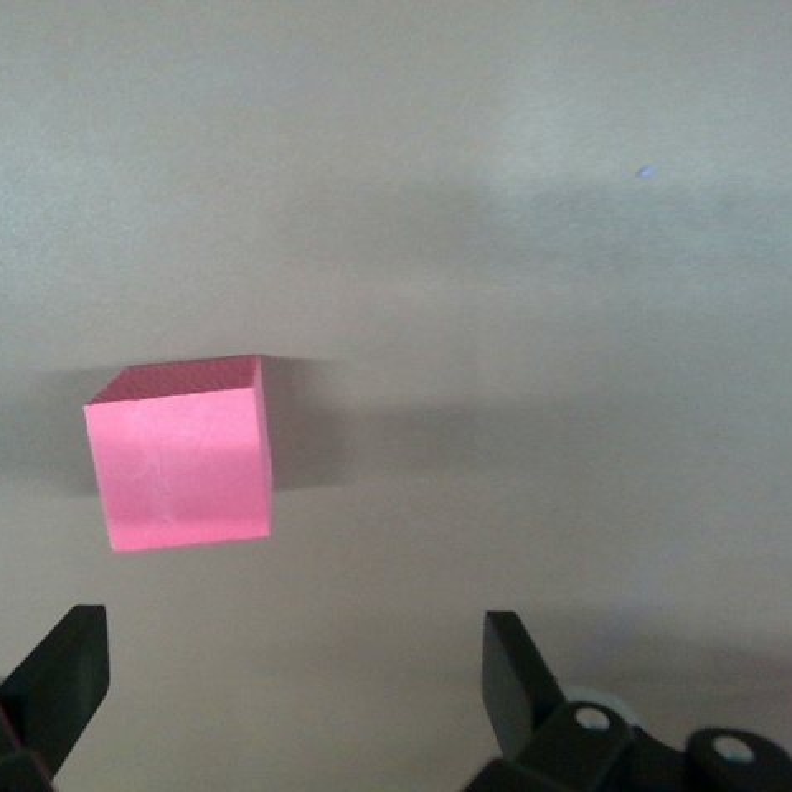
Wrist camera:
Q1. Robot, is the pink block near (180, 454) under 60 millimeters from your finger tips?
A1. no

